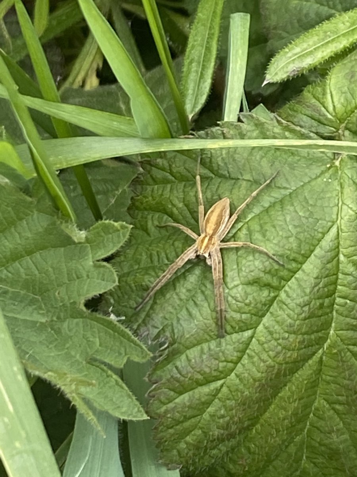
how far away is the spider at column 211, row 246 from the camera in this shot
I need it in millimetres.
The depth of the spider at column 211, row 246 is 172 mm.
What depth would a depth sensor at the camera report for the spot at column 223, row 376? I need it in millimetres.
The spot at column 223, row 376 sits 173 mm from the camera.
Estimate the distance from the camera to the spot at column 325, row 216. I need it in millimetres.
Seen from the camera, the spot at column 325, row 216 lies at a depth of 172 mm.
Estimate, in the real 3D scene, the distance from the spider at column 211, row 246 to the spot at column 221, row 266. I need it in millimetres.
The real-world distance between the spider at column 211, row 246 and the spot at column 221, row 266 is approximately 6 mm.
Can you tell how far the spot at column 221, row 266 is from the camera? I need it in millimetres.
The spot at column 221, row 266 sits 175 mm from the camera.
